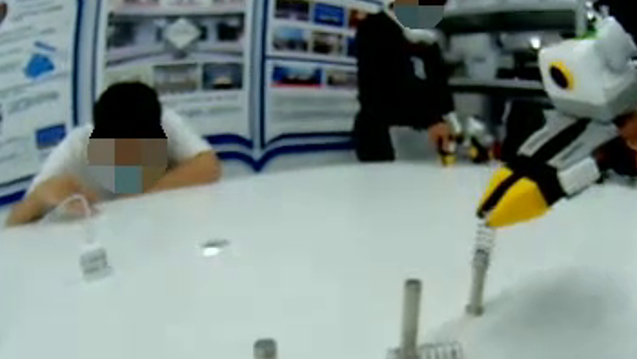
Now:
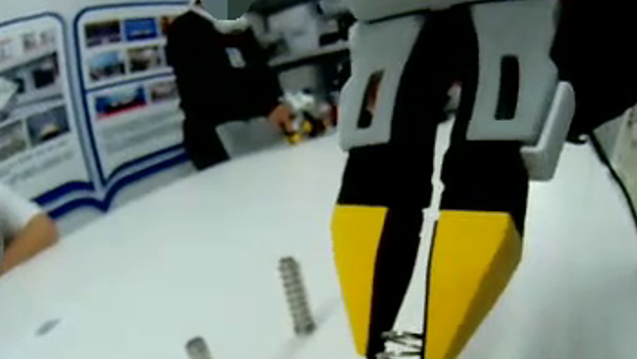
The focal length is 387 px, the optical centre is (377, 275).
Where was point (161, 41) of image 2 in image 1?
[346, 31]
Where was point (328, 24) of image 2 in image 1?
[506, 59]
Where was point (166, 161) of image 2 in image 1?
[328, 144]
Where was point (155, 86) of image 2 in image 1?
[333, 72]
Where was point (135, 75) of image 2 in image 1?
[316, 56]
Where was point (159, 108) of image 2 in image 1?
[332, 93]
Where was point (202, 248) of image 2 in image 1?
[377, 227]
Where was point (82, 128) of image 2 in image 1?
[255, 89]
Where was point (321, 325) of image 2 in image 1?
[485, 311]
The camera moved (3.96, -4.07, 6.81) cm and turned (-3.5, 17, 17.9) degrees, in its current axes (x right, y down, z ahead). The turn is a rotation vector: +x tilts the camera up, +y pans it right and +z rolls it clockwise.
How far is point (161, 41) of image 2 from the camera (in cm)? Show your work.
Match in image 1: (346, 31)
Lens distortion: too large to triangulate
Estimated depth ≈ 189.3 cm
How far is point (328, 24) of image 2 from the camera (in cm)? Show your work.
Match in image 1: (506, 59)
Lens distortion: too large to triangulate
Estimated depth ≈ 333.8 cm
